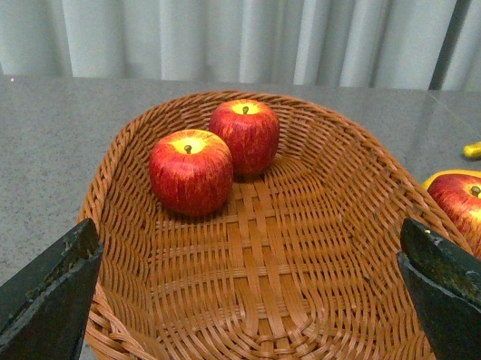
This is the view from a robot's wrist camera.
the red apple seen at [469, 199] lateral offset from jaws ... 7.4 in to the right
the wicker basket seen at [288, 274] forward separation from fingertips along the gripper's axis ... 4.2 in
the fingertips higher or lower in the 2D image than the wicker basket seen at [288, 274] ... higher
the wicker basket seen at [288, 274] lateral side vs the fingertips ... right
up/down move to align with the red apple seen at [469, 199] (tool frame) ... 4.0 in down
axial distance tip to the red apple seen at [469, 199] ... 5.5 in
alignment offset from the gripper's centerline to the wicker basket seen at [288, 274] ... 1.9 in to the right, 5.7 in down
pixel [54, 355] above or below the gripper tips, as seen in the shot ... below
